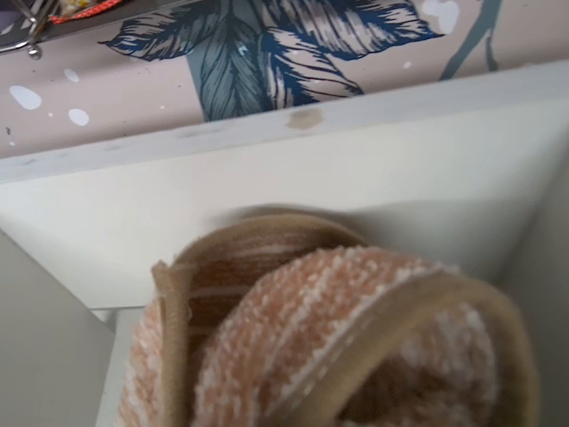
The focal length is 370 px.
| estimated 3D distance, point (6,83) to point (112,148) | 41.8 centimeters. |
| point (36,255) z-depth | 13.0 centimeters. |
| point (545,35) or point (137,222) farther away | Point (545,35). |
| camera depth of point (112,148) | 10.4 centimeters. |
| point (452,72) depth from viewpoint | 44.6 centimeters. |
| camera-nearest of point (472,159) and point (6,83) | Point (472,159). |
